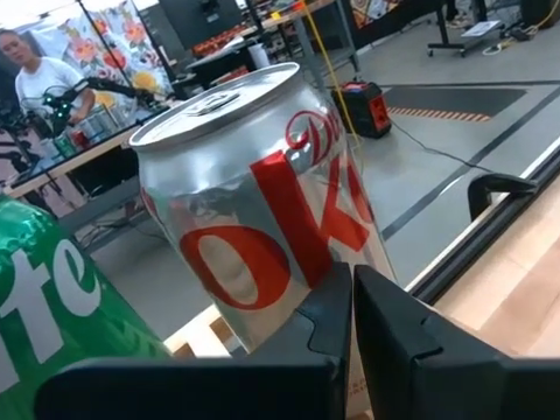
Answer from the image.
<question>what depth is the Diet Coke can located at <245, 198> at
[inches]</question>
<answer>3.9 inches</answer>
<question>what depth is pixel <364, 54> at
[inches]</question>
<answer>202.3 inches</answer>
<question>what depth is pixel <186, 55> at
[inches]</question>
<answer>114.7 inches</answer>
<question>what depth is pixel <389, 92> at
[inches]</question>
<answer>143.2 inches</answer>
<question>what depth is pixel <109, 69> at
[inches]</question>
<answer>146.5 inches</answer>
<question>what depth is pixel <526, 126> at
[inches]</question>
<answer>85.2 inches</answer>
